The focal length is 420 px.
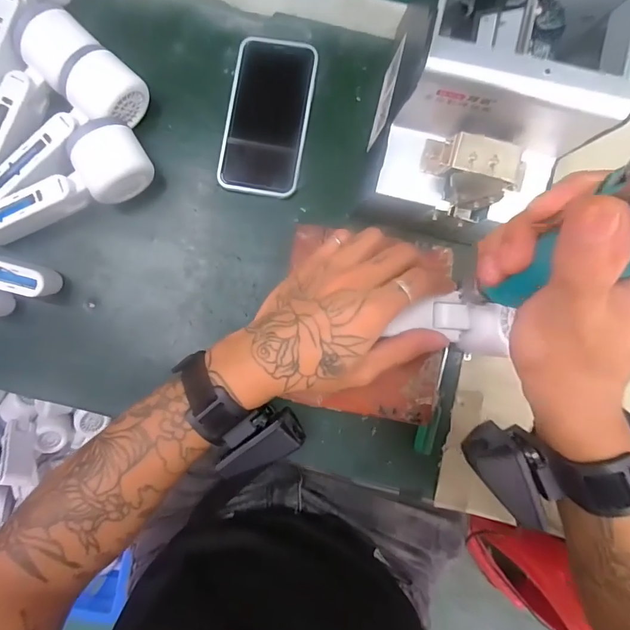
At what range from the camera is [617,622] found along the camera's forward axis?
299mm

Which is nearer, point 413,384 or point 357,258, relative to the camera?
point 357,258

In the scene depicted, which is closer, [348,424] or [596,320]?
[596,320]

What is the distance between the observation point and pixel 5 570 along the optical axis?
26.6 centimetres

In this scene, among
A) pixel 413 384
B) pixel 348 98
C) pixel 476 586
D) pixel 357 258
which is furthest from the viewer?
pixel 476 586

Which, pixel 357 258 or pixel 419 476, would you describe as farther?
pixel 419 476

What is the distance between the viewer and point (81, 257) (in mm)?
367

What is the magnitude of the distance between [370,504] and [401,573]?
0.241 feet

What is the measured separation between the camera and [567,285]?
199 millimetres

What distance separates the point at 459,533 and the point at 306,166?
474mm

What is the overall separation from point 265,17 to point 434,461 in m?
0.432

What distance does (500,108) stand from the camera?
1.005 feet

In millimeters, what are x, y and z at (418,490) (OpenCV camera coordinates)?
(86, 151, 392)

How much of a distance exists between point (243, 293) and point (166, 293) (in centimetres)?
7.0

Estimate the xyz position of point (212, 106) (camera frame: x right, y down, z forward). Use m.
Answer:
(-0.096, -0.194, 0.362)

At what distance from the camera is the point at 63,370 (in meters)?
0.360

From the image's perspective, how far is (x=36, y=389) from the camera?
1.185 ft

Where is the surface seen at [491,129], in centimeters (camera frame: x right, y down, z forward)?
(12.7, -13.7, 31.5)

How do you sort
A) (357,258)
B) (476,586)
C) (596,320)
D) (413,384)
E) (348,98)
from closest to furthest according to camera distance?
(596,320), (357,258), (413,384), (348,98), (476,586)

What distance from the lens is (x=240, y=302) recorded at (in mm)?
379

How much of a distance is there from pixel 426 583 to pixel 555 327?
1.467ft

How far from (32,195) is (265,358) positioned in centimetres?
23.6

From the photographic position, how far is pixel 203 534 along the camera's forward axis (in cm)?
44.0
